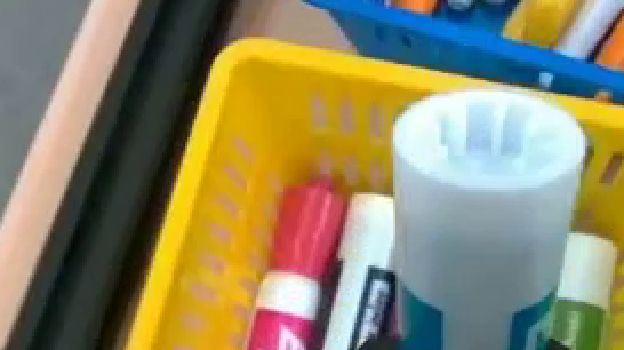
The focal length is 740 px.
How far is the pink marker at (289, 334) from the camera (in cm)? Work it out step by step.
Real size ≈ 1.6 cm
Edges: (251, 325), (313, 340)
Size in the image = √((313 - 251)² + (340 - 325)²) = 64 px
Depth = focal length · real size / size in the image = 740 · 1.6 / 64 = 18.5 cm
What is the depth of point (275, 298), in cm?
18.8
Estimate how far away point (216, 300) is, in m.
0.173
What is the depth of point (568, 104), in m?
0.158
